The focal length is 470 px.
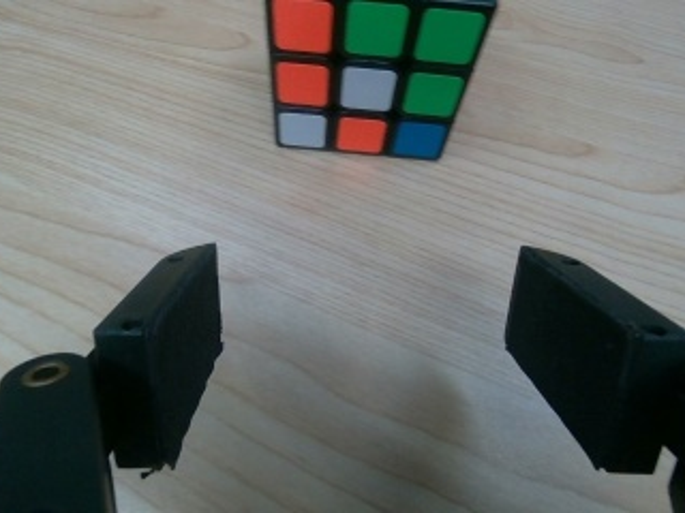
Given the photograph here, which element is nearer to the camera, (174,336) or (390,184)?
(174,336)

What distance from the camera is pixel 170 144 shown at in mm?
153

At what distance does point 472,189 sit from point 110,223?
114 mm

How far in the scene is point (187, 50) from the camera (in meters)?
0.18

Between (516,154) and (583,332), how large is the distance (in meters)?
0.10

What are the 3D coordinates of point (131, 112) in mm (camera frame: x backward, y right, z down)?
(-159, -74, -51)

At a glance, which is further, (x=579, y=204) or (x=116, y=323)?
(x=579, y=204)

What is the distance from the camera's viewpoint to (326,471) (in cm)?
10.9

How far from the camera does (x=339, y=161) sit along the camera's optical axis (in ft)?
0.51

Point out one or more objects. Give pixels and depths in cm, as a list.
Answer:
- cube (377,73): 12.7 cm

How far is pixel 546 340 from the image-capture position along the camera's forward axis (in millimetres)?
88

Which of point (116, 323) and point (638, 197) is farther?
point (638, 197)

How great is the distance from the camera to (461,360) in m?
0.12

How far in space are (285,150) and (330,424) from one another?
0.291ft

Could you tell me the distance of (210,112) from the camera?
0.16m

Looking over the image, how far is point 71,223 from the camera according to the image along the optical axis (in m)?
0.14

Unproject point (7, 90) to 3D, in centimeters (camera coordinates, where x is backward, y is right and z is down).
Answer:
(-16.0, -12.1, -6.0)
